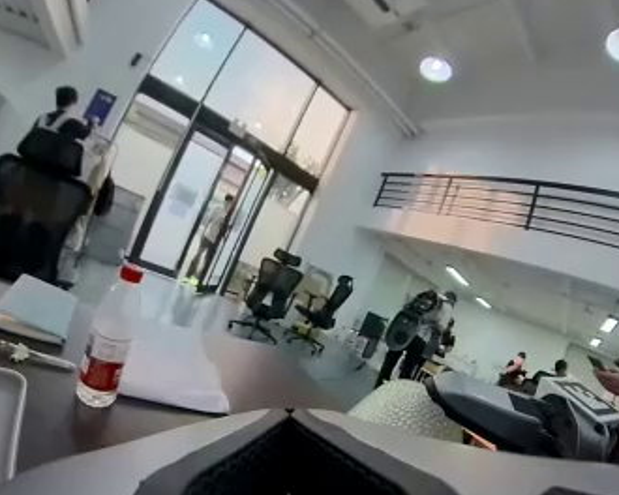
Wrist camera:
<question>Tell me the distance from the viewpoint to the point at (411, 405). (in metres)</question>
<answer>0.15</answer>
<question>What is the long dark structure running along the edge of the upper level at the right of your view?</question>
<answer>A metal railing.</answer>
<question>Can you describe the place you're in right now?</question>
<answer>I'm at a dark table in a bright, high-ceilinged indoor space that looks like an office or workshop, and my view is tilted. There are tall windows with a glass door, several black office chairs, and an upper level with a dark railing. A few people are around, including one near the doorway and one wearing a backpack.</answer>
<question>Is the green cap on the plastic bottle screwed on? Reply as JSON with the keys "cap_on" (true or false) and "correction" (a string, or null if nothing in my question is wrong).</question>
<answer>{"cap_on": true, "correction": "The bottle's cap is red, not green."}</answer>
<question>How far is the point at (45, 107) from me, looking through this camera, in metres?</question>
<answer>2.37</answer>
